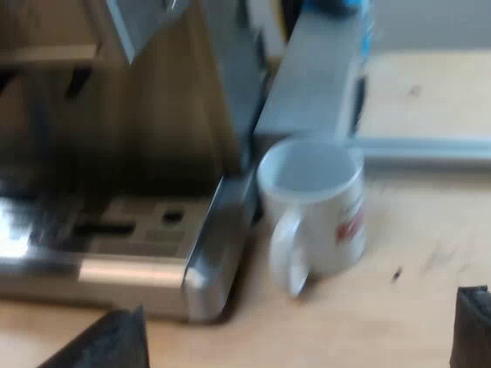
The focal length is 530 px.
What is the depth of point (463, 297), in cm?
10.3
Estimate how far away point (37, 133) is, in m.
0.496
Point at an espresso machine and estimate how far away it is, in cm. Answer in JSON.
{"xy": [132, 98], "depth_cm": 44.8}
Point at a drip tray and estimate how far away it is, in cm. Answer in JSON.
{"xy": [163, 255], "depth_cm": 41.0}
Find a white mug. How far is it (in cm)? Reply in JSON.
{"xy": [310, 179], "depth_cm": 45.3}
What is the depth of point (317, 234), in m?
0.408
